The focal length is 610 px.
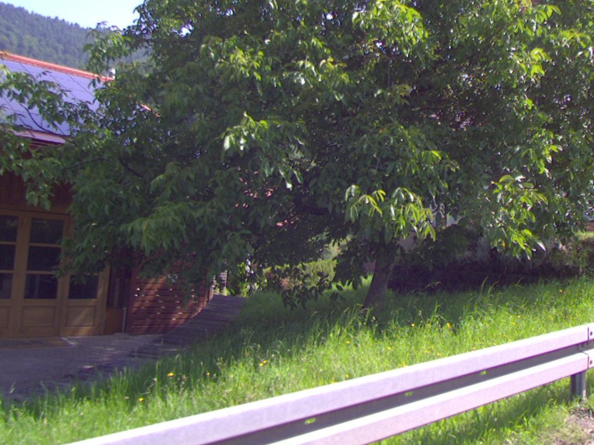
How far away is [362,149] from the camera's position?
23.6 feet

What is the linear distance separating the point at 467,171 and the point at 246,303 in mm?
10773

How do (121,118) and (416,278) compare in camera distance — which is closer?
(121,118)

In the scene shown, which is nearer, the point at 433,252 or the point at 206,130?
the point at 206,130

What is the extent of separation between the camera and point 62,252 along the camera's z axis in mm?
11289

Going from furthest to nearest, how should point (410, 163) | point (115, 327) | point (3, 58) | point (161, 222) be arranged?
point (115, 327) > point (3, 58) > point (161, 222) > point (410, 163)

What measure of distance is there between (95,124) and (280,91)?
3.39m

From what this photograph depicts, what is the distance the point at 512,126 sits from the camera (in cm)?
770

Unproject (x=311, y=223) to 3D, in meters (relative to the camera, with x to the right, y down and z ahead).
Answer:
(0.25, 0.02, 10.05)

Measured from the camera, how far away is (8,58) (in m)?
8.54

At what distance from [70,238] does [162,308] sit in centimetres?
871

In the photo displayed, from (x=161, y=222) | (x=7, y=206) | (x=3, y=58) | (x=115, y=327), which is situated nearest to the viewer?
(x=161, y=222)

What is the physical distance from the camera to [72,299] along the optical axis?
22.4 meters

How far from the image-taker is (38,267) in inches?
690

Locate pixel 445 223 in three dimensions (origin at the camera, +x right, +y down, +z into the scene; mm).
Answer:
(1996, 15, 8089)

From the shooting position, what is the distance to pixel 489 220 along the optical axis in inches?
291

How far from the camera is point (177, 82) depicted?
876 cm

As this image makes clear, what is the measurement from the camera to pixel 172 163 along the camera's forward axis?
974cm

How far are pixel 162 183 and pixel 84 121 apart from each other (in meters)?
1.90

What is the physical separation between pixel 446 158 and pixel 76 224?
640 cm

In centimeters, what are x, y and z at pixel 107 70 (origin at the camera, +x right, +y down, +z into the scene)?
(-275, -214, 891)

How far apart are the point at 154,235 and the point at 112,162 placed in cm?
192

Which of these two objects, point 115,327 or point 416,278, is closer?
point 416,278
